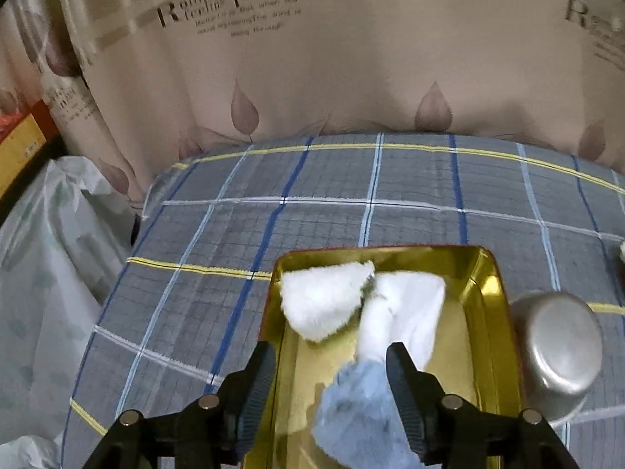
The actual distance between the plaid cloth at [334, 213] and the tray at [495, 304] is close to one hundred ninety-one millimetres.
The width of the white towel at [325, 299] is fifty-seven millimetres.
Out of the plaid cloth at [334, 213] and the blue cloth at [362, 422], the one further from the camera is the plaid cloth.
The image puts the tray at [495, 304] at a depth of one hundred eighty-two millimetres.
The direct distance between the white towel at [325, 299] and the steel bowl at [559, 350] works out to one hundred seventy-nine millimetres.
